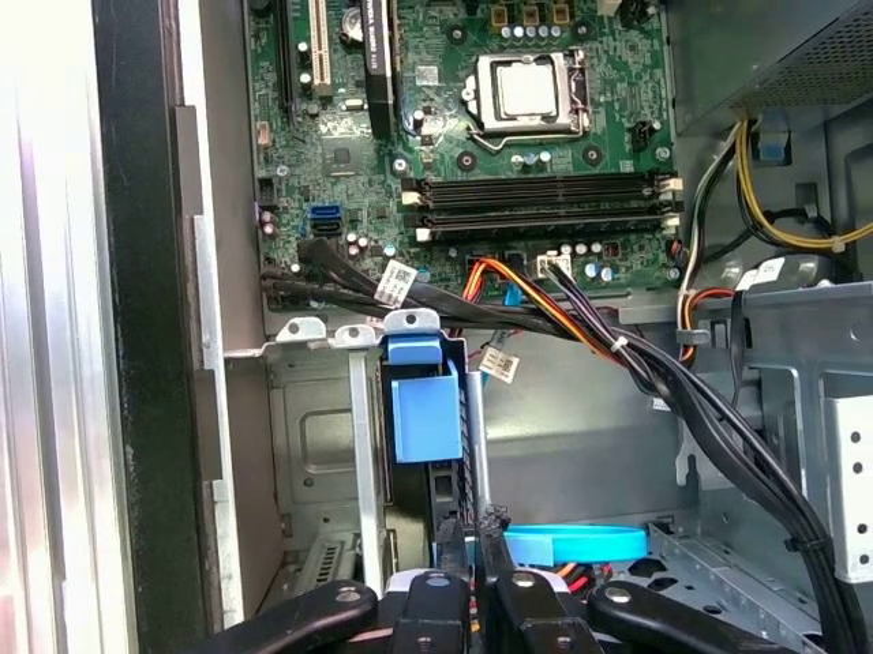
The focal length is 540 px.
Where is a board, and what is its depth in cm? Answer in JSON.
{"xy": [322, 157], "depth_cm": 30.5}
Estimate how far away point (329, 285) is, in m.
0.270
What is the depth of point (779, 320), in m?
0.243
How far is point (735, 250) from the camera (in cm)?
33.1
